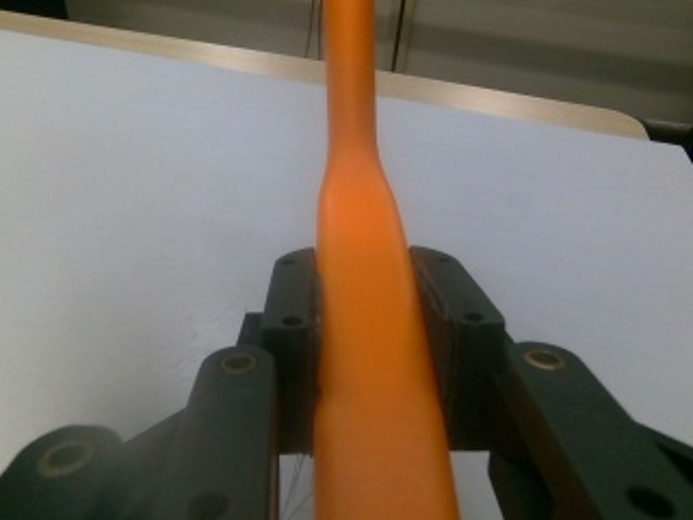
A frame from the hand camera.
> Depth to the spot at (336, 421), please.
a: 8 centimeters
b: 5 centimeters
a
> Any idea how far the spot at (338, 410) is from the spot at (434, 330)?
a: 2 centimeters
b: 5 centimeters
a
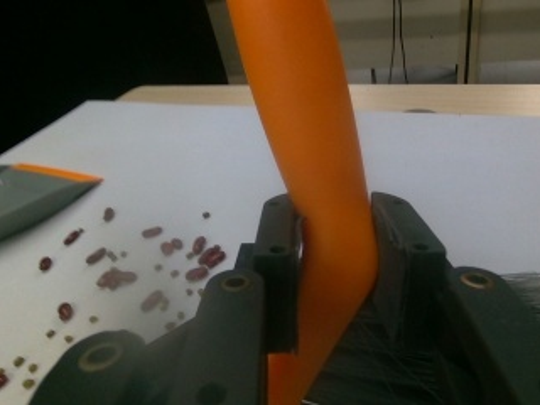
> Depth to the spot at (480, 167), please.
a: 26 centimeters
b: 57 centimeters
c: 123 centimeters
a
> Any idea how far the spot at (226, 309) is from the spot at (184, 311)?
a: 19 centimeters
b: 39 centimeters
a
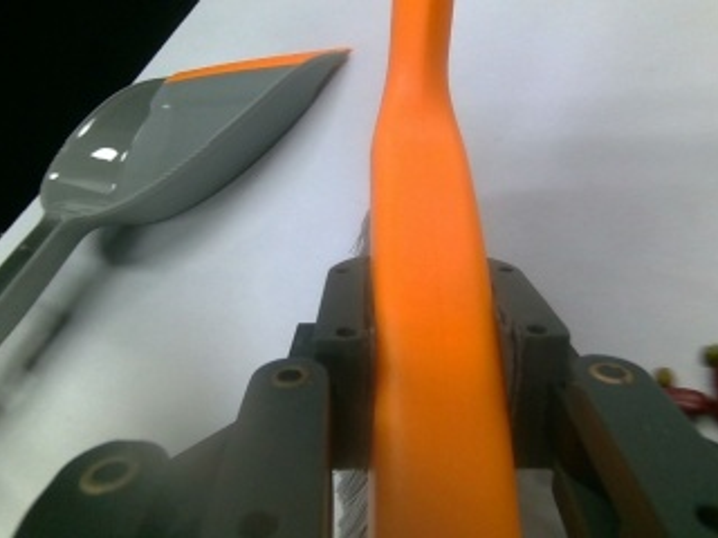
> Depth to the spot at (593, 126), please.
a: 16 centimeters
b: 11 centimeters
a
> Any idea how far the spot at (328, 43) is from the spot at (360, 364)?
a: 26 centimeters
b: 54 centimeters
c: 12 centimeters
a
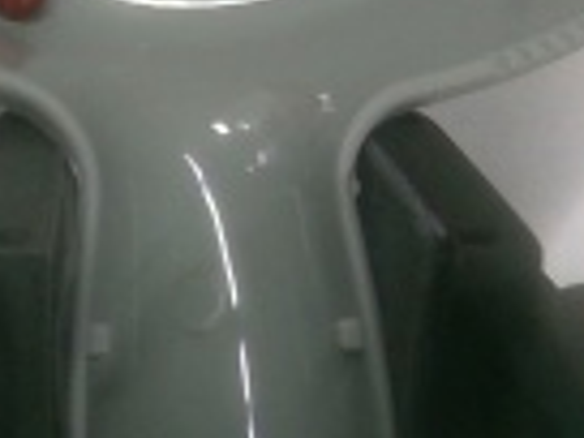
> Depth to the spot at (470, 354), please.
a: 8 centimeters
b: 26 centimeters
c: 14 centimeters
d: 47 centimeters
a
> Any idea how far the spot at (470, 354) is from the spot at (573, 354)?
1 centimeter
